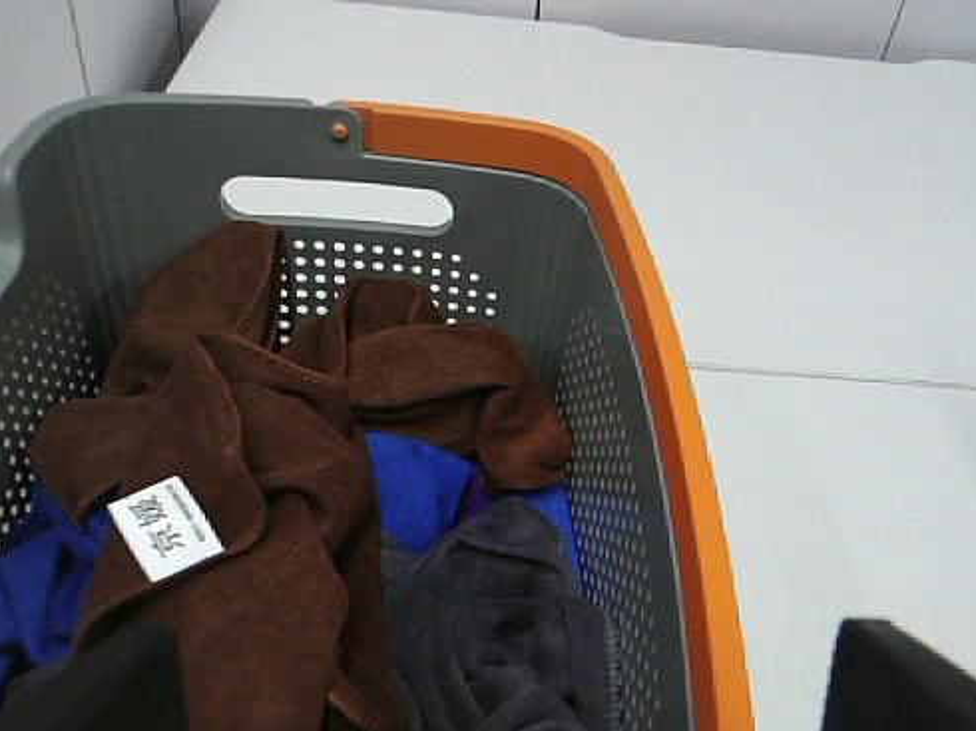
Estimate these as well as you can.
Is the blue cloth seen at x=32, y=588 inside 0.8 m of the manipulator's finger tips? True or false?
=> true
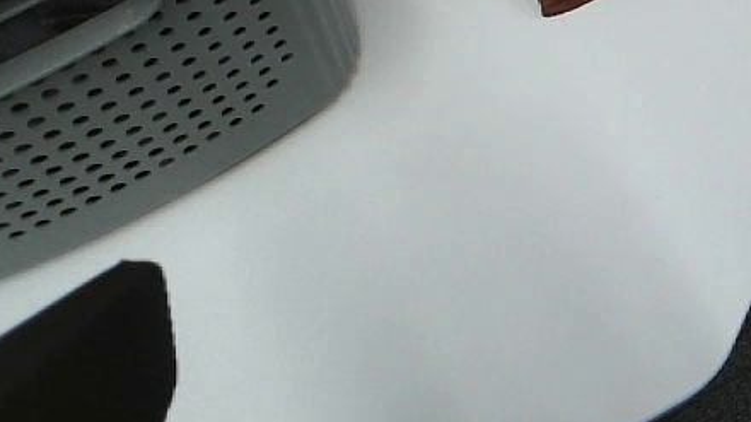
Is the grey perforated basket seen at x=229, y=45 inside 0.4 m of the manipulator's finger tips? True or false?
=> true
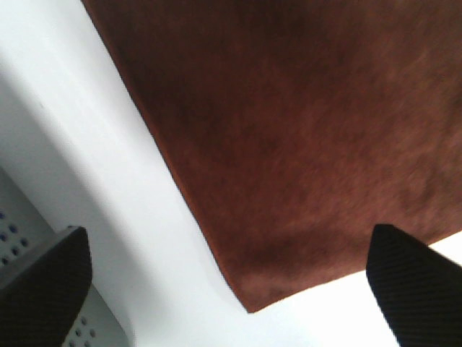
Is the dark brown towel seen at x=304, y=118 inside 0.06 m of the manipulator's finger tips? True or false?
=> false
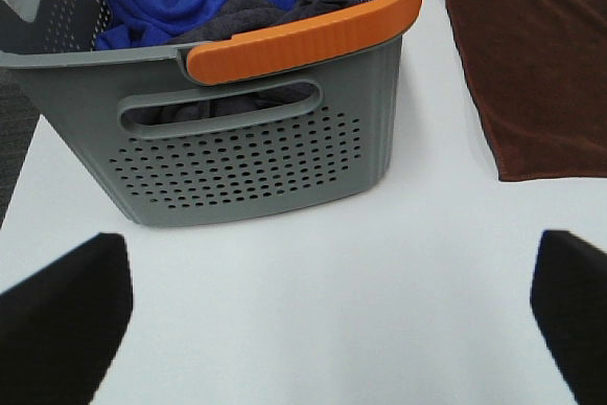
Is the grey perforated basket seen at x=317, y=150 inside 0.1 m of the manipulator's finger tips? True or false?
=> false
